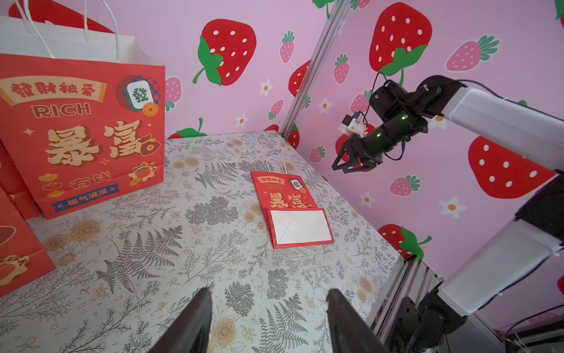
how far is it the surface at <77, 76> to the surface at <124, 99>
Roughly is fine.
About 6 centimetres
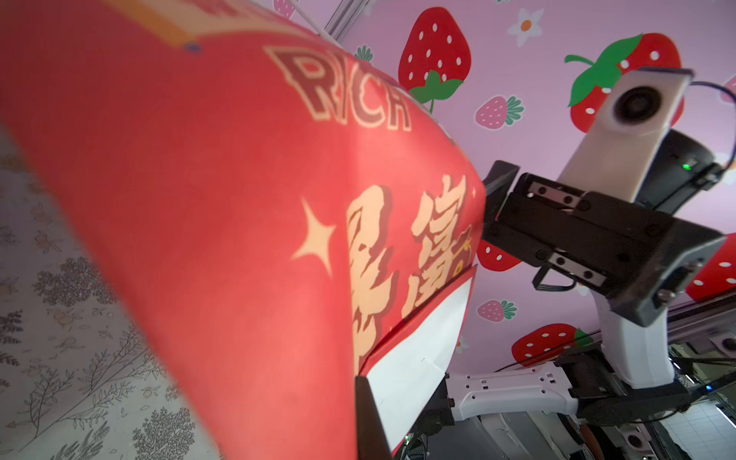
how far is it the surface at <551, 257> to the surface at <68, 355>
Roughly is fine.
About 48 centimetres
